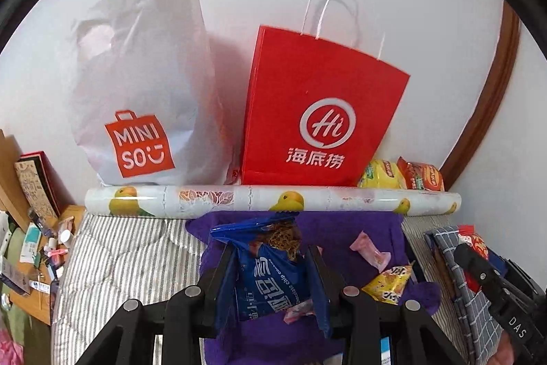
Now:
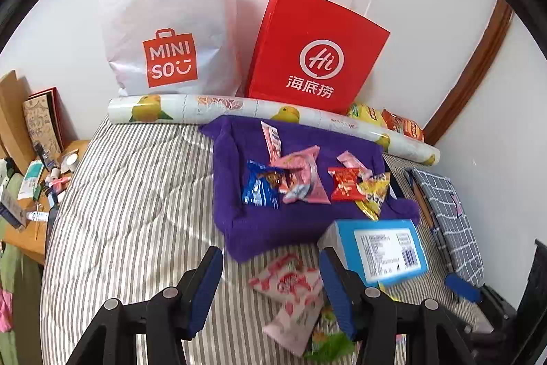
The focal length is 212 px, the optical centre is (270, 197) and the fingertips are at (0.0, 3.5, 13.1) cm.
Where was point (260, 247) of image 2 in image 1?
out of view
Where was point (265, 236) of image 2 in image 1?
out of view
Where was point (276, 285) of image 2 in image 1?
out of view
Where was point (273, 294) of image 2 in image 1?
out of view
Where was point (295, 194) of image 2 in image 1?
[298, 312]
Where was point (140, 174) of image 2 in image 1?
[127, 287]
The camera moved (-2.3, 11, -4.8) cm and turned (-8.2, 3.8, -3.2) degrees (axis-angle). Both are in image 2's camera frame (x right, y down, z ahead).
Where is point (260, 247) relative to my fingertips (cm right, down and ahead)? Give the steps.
In image 1: out of view, so can't triangulate
Depth by eye ≈ 24.2 cm
Right of the camera ≈ -1.2 cm
Down from the camera ≈ 5.9 cm
Offset = (right, down, depth) − fingertips = (-1.2, 5.9, 24.2) − (0.0, 3.5, 13.1) = (-1.2, 2.4, 11.1) cm
Between the fingers? no
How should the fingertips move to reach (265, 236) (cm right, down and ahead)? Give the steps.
In image 1: out of view, so can't triangulate
Depth by eye ≈ 23.4 cm
Right of the camera = (x − centre x) × depth / focal length = (265 − 270) × 23.4 / 212 = -0.6 cm
Down from the camera = (y − centre y) × depth / focal length = (236 − 197) × 23.4 / 212 = 4.3 cm
Offset = (right, down, depth) − fingertips = (-0.6, 4.3, 23.4) − (0.0, 3.5, 13.1) = (-0.6, 0.8, 10.3) cm
Between the fingers? no
